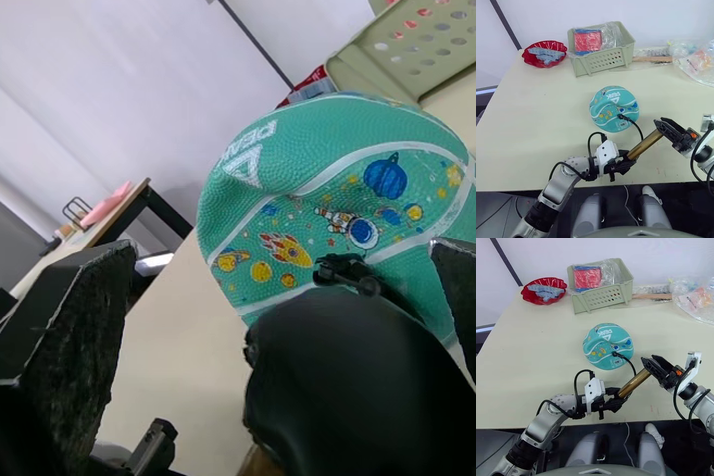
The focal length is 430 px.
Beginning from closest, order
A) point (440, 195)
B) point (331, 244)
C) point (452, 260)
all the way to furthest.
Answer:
point (452, 260) → point (440, 195) → point (331, 244)

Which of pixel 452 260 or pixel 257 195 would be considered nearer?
pixel 452 260

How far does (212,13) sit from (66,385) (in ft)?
3.79

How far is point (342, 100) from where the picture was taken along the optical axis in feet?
0.73

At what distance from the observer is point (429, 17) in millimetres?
424

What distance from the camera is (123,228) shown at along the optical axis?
1.45 meters

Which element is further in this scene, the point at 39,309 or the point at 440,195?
the point at 440,195

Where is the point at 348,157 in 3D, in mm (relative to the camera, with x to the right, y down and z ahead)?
(53, -39, 205)

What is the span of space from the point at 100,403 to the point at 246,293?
203 mm

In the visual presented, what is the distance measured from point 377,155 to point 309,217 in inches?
2.53

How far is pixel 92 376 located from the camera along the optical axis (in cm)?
7.4

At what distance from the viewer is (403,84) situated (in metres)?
0.48

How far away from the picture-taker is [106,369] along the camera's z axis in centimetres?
8.0

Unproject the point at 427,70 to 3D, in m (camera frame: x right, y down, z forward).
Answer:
(0.210, -0.184, 0.460)

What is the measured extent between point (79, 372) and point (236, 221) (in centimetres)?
20.8

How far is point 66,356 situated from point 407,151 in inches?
7.03

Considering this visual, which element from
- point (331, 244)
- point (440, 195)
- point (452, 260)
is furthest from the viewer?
point (331, 244)

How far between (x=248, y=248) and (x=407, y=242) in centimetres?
10.2

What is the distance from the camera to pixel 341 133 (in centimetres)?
21.0

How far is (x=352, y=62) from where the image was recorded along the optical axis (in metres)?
0.48

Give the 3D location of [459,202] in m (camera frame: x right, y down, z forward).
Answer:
(0.102, -0.016, 0.193)

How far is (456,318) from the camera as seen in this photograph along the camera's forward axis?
0.09 metres

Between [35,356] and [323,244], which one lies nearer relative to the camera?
[35,356]
